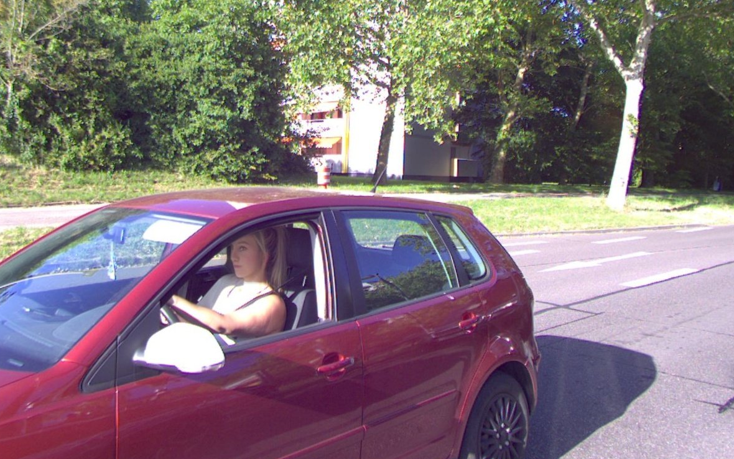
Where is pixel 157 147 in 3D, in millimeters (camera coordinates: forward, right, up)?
(20909, -7393, 2763)

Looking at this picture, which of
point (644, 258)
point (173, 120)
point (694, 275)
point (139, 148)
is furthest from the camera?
point (173, 120)

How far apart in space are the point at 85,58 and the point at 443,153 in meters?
35.1

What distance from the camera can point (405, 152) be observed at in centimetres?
4565

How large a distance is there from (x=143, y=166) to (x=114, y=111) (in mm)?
2338

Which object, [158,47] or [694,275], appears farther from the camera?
[158,47]

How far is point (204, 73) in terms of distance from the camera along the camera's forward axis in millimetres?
21567

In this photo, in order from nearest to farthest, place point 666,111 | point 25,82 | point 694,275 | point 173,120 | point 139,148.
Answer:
1. point 694,275
2. point 25,82
3. point 139,148
4. point 173,120
5. point 666,111

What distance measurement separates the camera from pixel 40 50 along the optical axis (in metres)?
17.4

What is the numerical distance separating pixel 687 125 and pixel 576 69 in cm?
1494

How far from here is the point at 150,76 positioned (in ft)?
67.8

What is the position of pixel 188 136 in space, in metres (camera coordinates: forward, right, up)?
(21.27, -6.36, 3.18)

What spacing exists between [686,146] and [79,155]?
5077cm

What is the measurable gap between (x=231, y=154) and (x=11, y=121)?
728 cm

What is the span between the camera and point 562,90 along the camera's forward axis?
138ft

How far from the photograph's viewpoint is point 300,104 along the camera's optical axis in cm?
2340

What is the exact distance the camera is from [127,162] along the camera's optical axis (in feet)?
65.5

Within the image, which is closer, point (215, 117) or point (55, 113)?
point (55, 113)

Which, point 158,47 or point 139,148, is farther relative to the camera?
point 158,47

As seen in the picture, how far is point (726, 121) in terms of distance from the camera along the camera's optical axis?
50606mm

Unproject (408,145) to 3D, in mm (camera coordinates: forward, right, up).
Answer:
(45939, 2954, 5987)

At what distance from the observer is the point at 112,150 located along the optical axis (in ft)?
63.1

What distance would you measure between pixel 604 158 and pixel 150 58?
104ft
